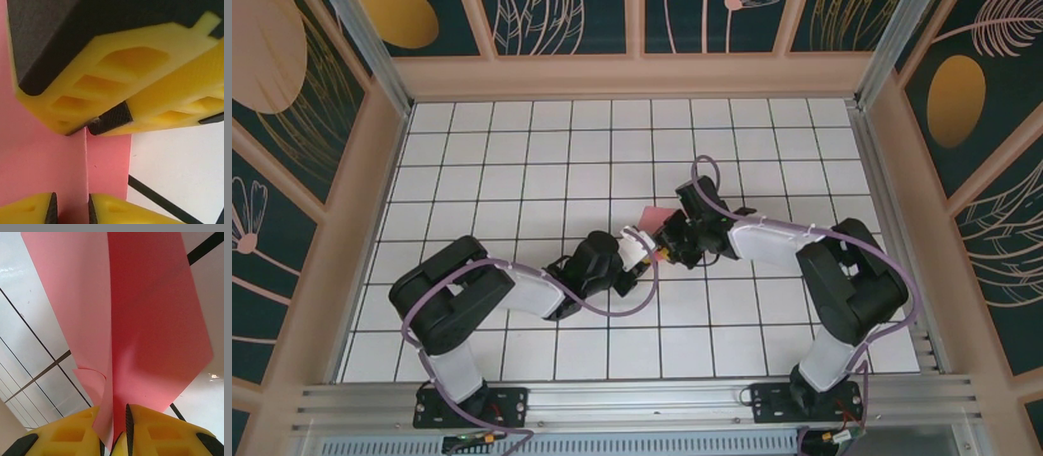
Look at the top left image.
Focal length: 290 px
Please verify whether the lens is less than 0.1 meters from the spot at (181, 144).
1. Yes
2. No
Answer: 2. No
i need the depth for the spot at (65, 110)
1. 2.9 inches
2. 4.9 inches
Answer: 1. 2.9 inches
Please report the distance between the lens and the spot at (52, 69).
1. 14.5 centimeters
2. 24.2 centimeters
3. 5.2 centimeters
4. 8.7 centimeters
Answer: 3. 5.2 centimeters
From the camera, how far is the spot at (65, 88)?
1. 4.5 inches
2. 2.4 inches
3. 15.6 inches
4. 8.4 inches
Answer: 2. 2.4 inches
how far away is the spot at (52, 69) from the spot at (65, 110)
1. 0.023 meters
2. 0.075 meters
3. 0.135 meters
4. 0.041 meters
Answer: 1. 0.023 meters
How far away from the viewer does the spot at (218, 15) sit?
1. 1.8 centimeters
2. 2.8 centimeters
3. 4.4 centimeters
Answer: 3. 4.4 centimeters
